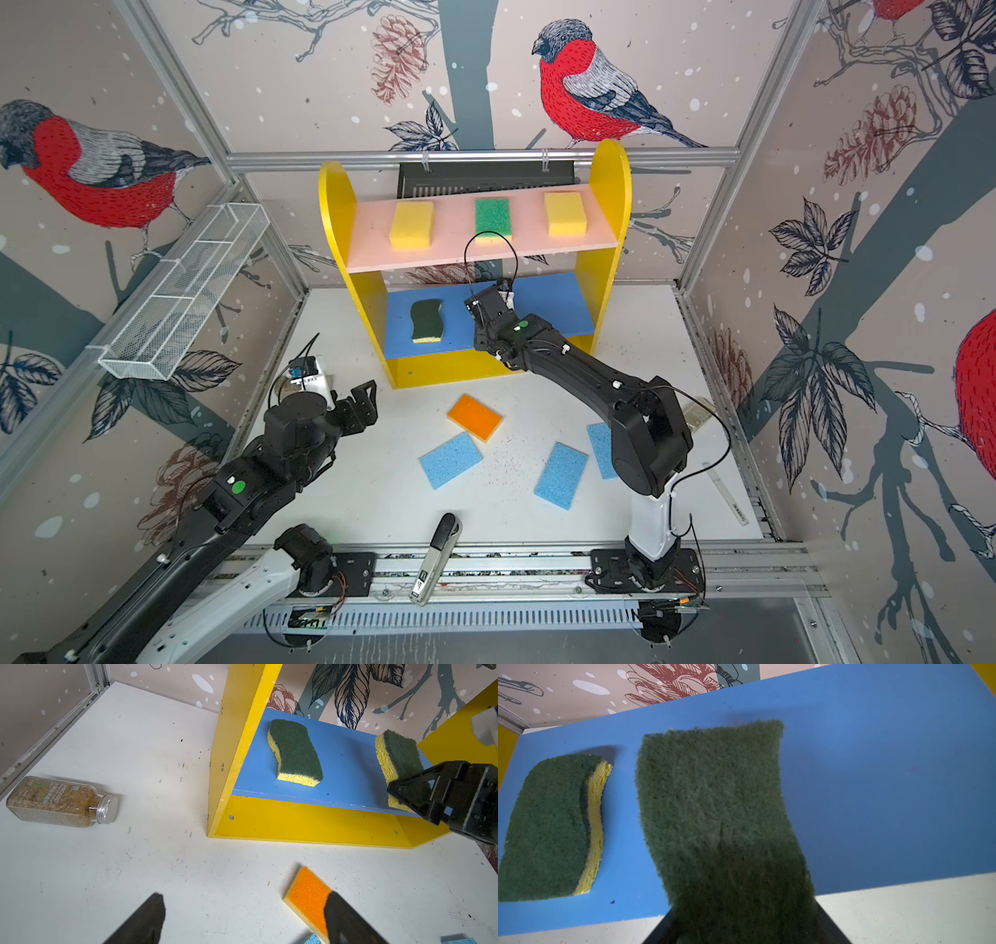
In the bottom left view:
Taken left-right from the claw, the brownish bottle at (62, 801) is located 248 mm left.
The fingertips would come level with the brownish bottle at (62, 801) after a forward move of 178 mm.
